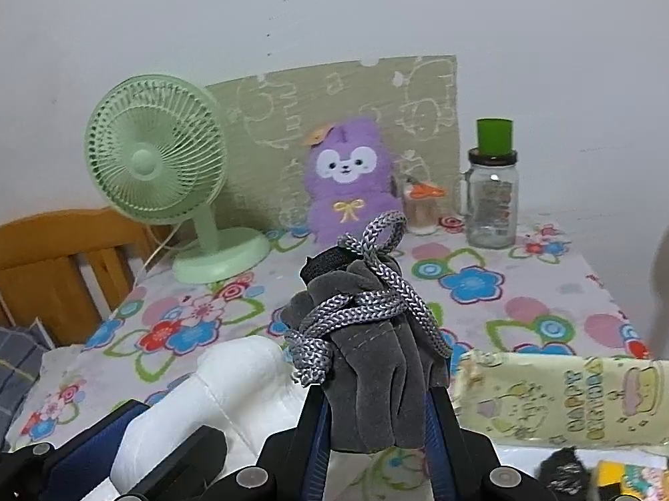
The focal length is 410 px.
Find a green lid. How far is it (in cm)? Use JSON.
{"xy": [492, 132], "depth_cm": 51.6}
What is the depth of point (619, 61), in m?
0.543
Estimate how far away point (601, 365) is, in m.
0.237
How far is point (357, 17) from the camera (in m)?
0.548
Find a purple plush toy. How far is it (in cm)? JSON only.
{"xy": [347, 171], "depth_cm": 59.0}
